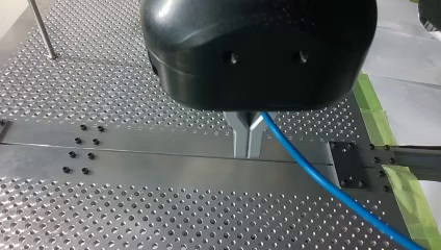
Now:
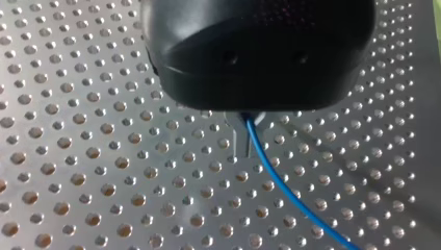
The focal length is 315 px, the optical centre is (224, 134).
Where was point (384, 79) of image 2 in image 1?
out of view
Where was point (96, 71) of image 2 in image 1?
out of view
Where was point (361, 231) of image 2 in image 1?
out of view
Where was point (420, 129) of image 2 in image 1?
out of view
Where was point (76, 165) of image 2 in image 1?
out of view
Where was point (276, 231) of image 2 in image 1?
out of view
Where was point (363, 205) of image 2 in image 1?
out of view
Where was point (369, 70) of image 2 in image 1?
out of view
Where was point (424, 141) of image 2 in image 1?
out of view
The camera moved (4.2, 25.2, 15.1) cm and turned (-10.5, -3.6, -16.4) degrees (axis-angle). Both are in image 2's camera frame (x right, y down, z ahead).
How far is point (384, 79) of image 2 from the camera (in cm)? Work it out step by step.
Match in image 1: out of view, so can't triangulate
Depth ≈ 29.6 cm
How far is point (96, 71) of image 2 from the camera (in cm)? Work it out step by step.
Match in image 1: out of view, so can't triangulate
Depth ≈ 24.2 cm
